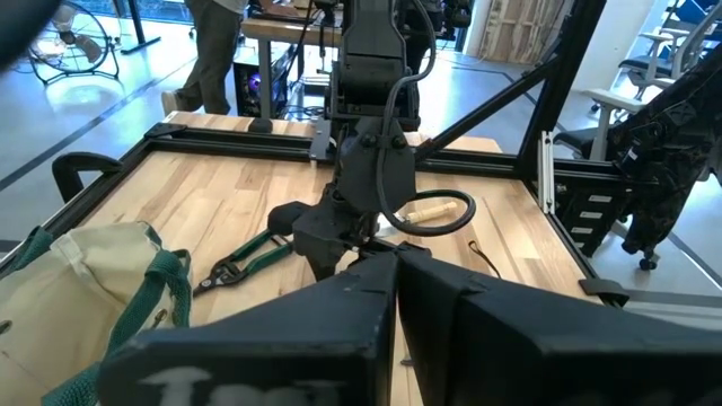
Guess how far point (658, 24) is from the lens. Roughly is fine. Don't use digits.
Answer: Three hundred fifty-six centimetres.
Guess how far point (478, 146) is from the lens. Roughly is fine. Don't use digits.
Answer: Eighty-three centimetres.
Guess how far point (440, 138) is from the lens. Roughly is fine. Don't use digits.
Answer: Sixty-nine centimetres.
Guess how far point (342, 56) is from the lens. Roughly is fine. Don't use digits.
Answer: Thirty-two centimetres.
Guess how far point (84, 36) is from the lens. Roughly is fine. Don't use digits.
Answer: Three hundred twelve centimetres.
